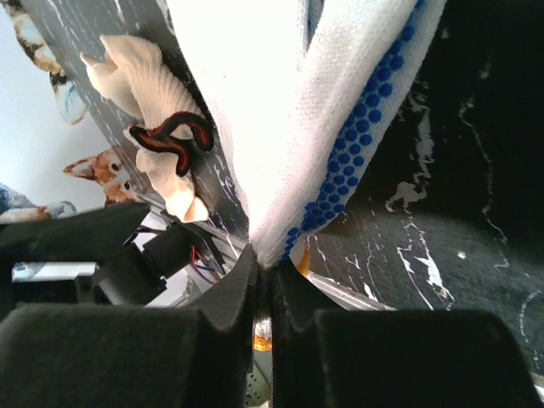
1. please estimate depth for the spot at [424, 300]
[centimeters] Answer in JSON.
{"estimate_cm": 15.6}
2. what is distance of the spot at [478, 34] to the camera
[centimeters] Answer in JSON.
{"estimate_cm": 8.0}
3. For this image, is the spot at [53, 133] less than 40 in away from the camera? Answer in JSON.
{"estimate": true}
